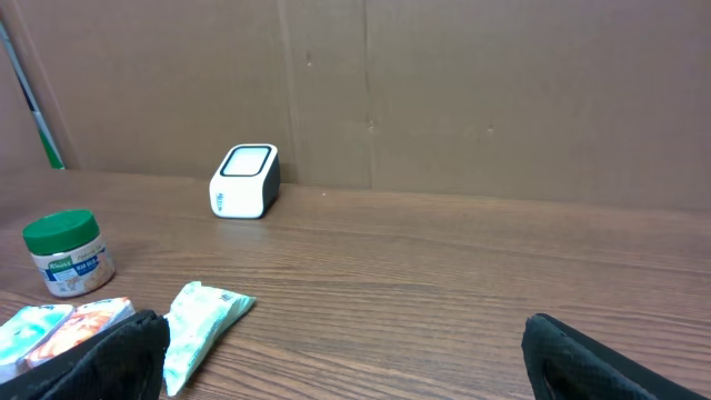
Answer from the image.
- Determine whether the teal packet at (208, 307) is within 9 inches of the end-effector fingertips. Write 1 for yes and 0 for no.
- 0
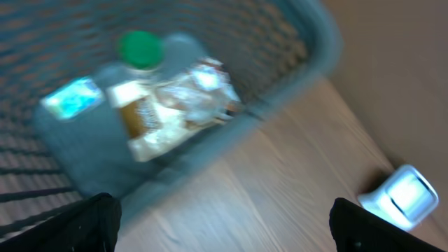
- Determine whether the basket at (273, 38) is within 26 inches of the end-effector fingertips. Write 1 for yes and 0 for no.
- 1
